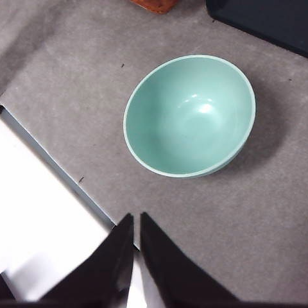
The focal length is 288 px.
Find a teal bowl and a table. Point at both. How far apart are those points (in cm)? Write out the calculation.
Teal bowl: at (189, 115), depth ≈ 31.2 cm
Table: at (284, 212), depth ≈ 25.3 cm
Offset in the image plane ≈ 11.6 cm
Depth offset = 31.2 - 25.3 = 5.9 cm
Straight-line distance = sqrt(offset in the image plane^2 + depth offset^2) = sqrt(11.6^2 + 5.9^2) = 13.0 cm
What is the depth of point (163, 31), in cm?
37.1
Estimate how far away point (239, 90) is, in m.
0.252
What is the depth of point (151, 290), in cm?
9.5
